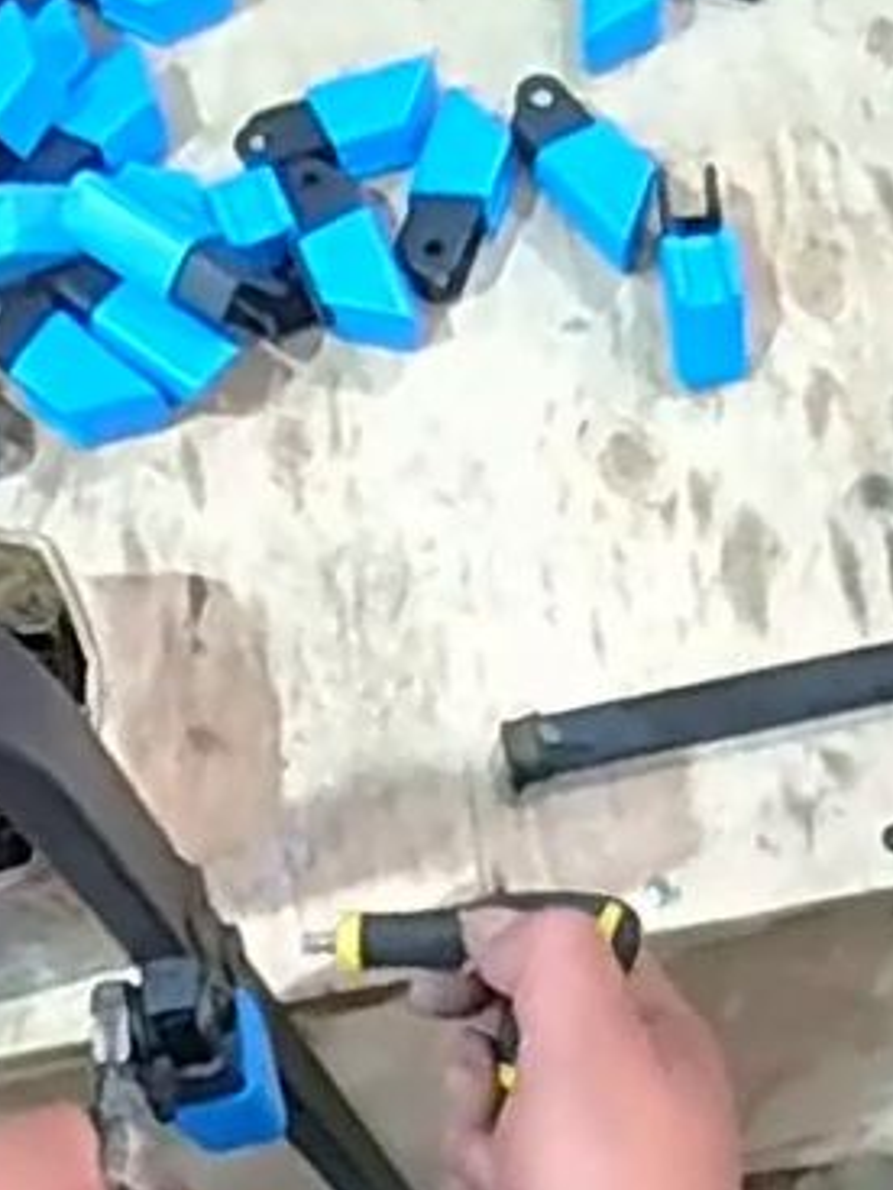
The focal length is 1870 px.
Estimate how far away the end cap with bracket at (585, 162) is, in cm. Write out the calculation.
Edges: (515, 93), (655, 233)
True size: about 8.0 cm
Size in the image = sqrt((655 - 515)^2 + (233 - 93)^2) = 198 px
Distance = focal length * true size / size in the image = 1870 * 8.0 / 198 = 75.6 cm
